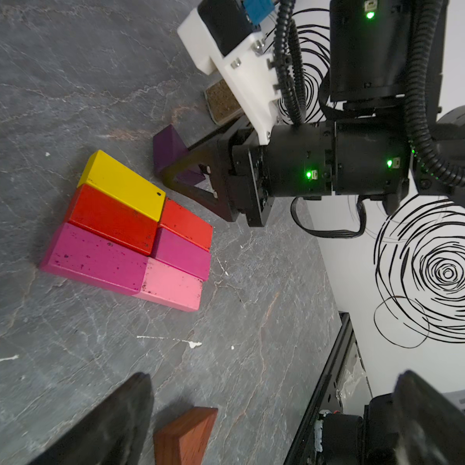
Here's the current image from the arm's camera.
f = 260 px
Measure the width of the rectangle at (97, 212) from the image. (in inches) Maybe 1 inch.
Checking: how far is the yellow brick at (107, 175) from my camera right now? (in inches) It's 8 inches away.
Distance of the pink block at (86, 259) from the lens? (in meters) It's 0.17 meters away.
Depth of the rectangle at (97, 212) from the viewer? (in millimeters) Close to 185 millimeters.
